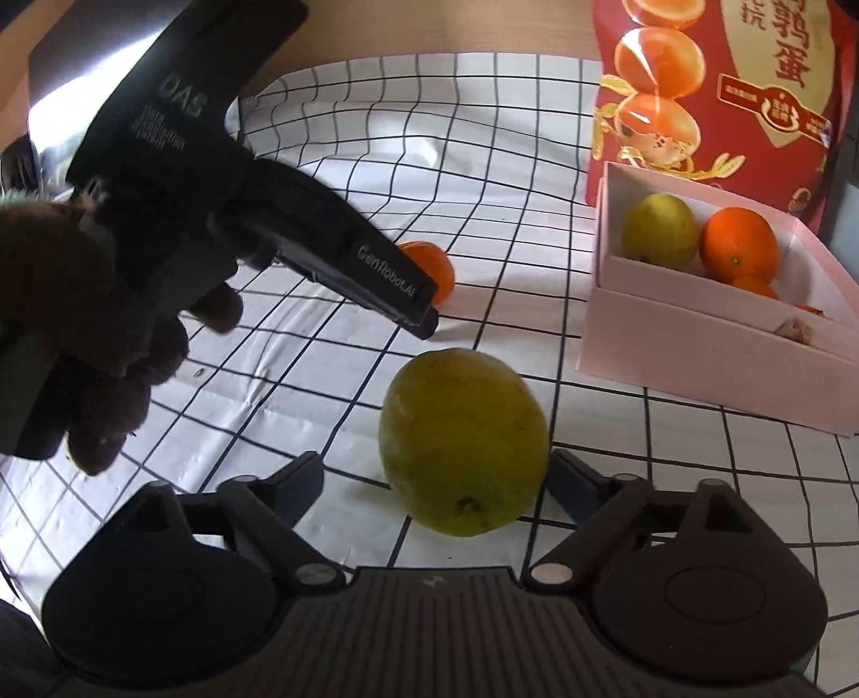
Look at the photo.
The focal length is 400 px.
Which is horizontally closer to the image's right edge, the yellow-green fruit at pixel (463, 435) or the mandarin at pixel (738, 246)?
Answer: the mandarin
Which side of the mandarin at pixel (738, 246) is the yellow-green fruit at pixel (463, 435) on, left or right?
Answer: left
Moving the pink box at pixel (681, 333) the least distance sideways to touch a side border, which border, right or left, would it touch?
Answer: right
